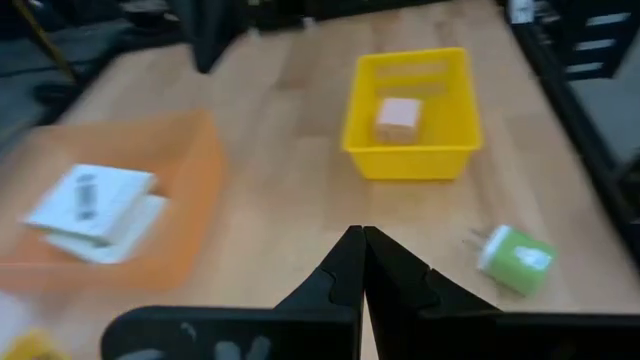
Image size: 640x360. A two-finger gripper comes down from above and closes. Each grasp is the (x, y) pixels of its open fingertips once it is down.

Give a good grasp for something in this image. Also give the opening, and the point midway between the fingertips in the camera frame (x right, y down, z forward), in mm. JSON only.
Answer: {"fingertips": [[448, 124], [480, 120]], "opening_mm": 30, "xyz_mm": [137, -59, 314]}

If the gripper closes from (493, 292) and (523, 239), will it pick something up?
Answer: Yes

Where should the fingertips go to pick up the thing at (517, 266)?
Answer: [[472, 244], [554, 291]]

